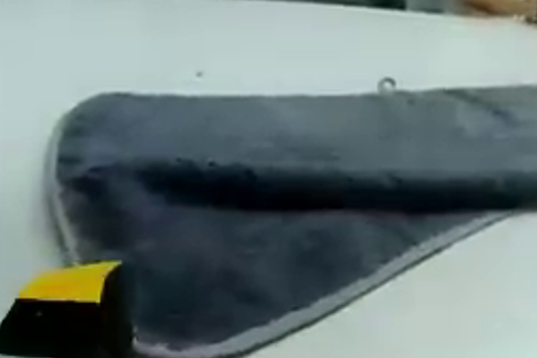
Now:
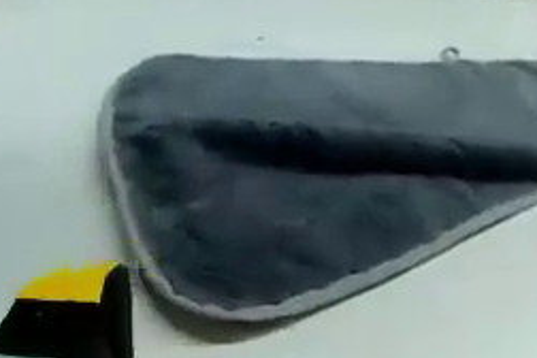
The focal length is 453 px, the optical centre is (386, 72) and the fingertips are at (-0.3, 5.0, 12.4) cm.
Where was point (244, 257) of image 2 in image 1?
[190, 297]
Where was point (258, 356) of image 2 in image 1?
out of view
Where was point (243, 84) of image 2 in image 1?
[184, 122]
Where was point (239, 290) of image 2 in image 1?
[187, 330]
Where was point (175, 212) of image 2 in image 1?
[122, 254]
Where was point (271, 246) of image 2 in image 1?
[216, 285]
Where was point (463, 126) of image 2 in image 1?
[400, 159]
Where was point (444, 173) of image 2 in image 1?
[382, 207]
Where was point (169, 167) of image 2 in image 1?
[114, 209]
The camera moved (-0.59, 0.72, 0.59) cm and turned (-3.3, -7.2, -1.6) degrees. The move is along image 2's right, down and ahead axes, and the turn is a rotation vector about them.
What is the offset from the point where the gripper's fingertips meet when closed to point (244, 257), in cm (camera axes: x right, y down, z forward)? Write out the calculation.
Match in image 1: (190, 297)
Lens distortion: too large to triangulate
Estimated depth ≈ 18.5 cm
Right of the camera ≈ -6.4 cm
Down from the camera ≈ 8.3 cm
From the fingertips = (right, down, depth) − fingertips = (-6.4, 8.3, 18.5) − (-0.3, 5.0, 12.4) = (-6.1, 3.3, 6.1) cm
Between the fingers? no
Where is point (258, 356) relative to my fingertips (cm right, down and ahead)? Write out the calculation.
Match in image 1: out of view, so can't triangulate
Estimated depth ≈ 14.6 cm
Right of the camera ≈ -5.0 cm
Down from the camera ≈ 11.1 cm
From the fingertips = (right, down, depth) − fingertips = (-5.0, 11.1, 14.6) − (-0.3, 5.0, 12.4) = (-4.7, 6.1, 2.2) cm
Between the fingers? no
